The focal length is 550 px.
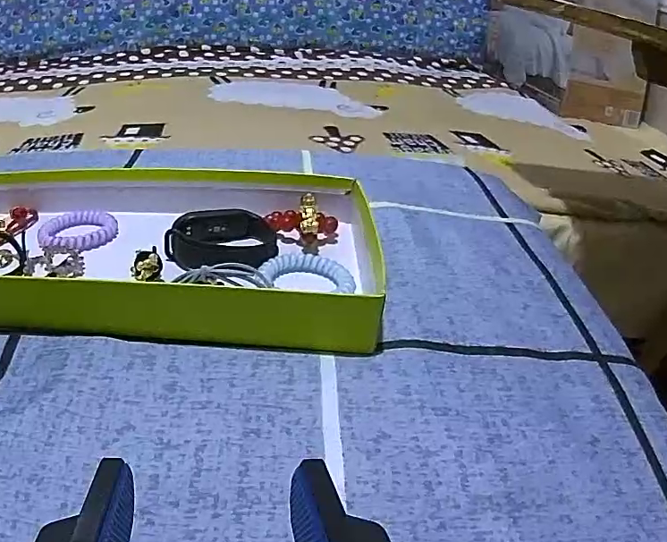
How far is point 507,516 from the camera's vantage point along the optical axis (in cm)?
18.8

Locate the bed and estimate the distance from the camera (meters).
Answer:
(437, 454), 0.212 meters

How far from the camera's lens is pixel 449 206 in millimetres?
435

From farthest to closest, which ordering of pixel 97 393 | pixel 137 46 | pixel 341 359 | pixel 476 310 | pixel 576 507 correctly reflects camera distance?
pixel 137 46
pixel 476 310
pixel 341 359
pixel 97 393
pixel 576 507

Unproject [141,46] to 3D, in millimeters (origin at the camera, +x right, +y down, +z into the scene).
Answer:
(-486, -624, 1347)

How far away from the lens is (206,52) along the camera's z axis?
4.439 ft

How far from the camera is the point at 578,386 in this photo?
0.26 metres

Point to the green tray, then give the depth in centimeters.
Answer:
(124, 312), 24.4 centimeters

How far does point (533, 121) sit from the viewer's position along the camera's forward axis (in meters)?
1.11

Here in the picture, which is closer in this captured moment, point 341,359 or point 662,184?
point 341,359

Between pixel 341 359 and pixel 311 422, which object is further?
pixel 341 359

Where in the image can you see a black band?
[215, 239]

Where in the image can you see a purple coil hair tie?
[80, 228]

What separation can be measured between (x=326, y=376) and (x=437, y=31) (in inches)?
58.08

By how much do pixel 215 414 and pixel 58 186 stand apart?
0.24m

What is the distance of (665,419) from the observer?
9.76 inches

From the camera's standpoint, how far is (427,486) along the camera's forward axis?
0.649 ft

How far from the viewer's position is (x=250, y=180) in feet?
1.23

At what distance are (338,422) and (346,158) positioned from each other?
1.076 feet

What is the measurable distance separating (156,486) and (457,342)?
16.6 centimetres

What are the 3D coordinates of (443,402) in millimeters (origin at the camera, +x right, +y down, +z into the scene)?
(51, 57, 239)
